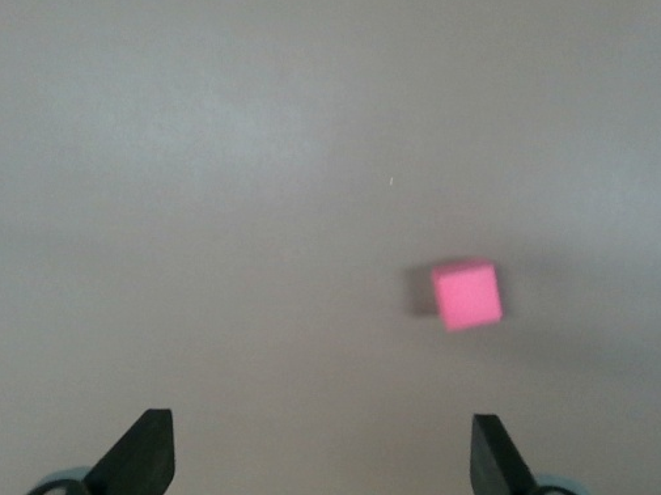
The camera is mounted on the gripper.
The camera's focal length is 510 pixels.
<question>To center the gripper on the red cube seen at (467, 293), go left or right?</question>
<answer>right</answer>
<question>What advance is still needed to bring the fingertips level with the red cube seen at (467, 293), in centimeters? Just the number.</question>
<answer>37.5</answer>
